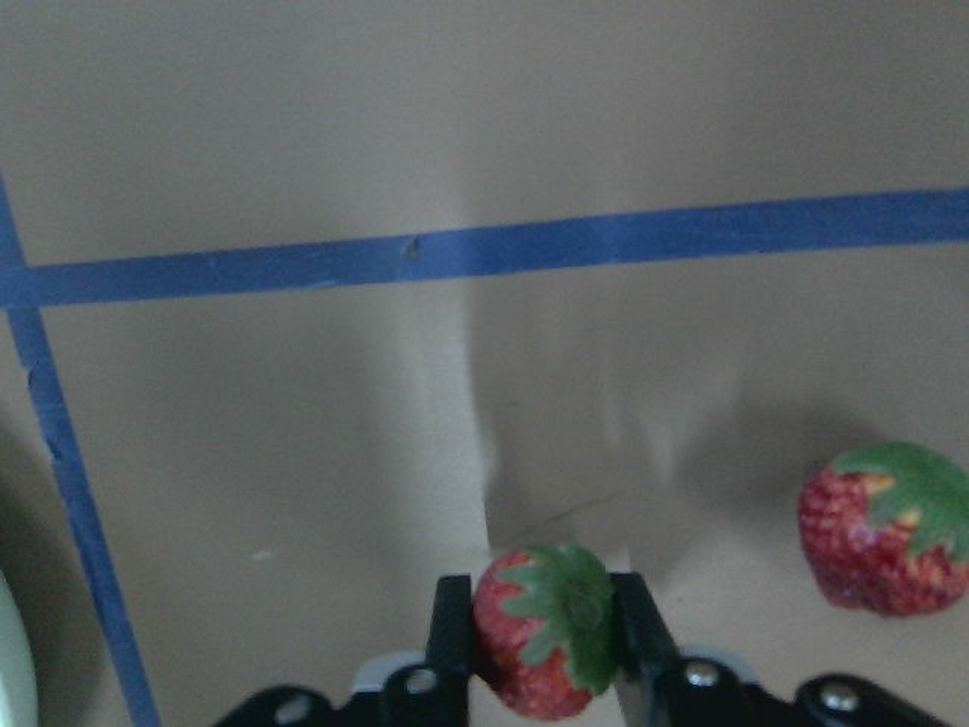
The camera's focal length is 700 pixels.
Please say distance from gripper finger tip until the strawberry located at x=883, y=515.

About 7.6 cm

